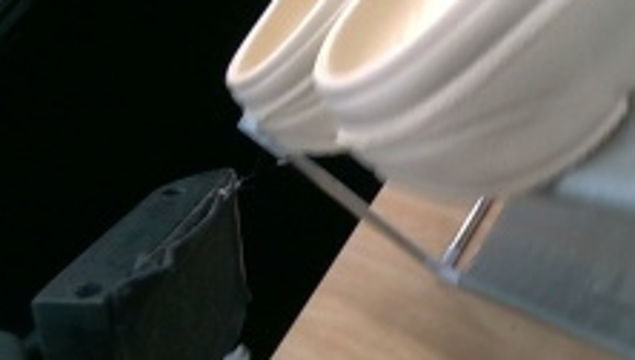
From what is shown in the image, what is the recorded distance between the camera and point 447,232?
1.672 feet

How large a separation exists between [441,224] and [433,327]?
95 mm

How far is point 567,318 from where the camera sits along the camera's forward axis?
36.5cm

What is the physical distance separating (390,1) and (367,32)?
14 millimetres

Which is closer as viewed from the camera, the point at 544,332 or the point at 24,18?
the point at 544,332

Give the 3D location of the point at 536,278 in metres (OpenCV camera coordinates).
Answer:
(0.148, 0.067, 0.403)

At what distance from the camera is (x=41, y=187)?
1.132 metres

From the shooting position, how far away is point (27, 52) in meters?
1.101

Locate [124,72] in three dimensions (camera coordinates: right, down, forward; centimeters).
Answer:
(-32.8, -18.8, 115.3)

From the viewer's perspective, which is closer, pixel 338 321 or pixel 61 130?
pixel 338 321

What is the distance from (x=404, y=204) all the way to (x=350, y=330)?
0.414 ft

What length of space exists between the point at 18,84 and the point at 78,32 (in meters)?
0.126

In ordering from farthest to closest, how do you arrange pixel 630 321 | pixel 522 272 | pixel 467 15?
pixel 522 272, pixel 630 321, pixel 467 15

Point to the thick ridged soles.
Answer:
[496,35]

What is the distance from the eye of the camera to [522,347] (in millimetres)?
385

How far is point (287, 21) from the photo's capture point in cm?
29.9

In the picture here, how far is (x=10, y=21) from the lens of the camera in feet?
3.572

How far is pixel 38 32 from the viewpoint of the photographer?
1.104m
